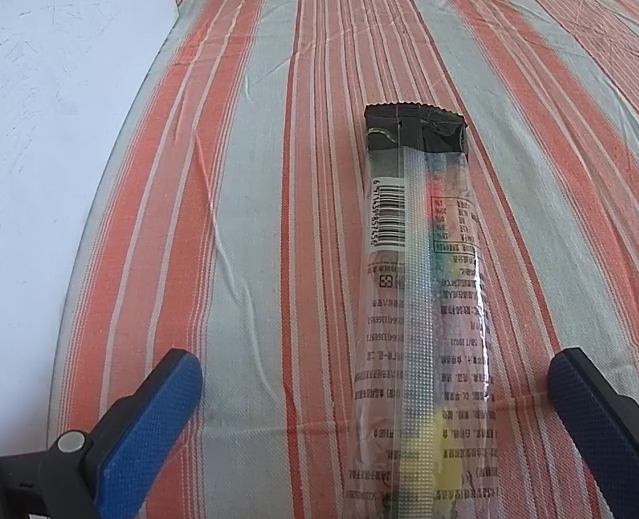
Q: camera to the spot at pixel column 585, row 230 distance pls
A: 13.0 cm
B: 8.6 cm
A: A
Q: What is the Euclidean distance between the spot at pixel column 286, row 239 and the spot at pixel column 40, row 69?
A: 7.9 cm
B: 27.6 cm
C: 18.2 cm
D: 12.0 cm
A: D
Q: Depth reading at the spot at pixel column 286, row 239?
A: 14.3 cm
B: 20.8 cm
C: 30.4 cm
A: A
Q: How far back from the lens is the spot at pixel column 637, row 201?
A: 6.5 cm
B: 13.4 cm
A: B
